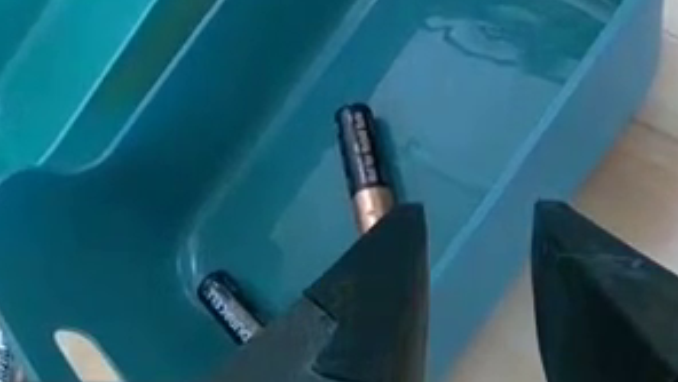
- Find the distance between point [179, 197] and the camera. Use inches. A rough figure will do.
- Roughly 11 in.
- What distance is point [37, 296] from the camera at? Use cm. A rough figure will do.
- Point [37, 296] sits about 24 cm away.
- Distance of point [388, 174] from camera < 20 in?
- Yep.
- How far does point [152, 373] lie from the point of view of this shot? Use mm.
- Depth: 241 mm.
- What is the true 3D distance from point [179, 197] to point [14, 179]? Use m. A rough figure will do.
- It comes to 0.06 m.
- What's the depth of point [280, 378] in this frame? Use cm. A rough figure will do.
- Maybe 6 cm.
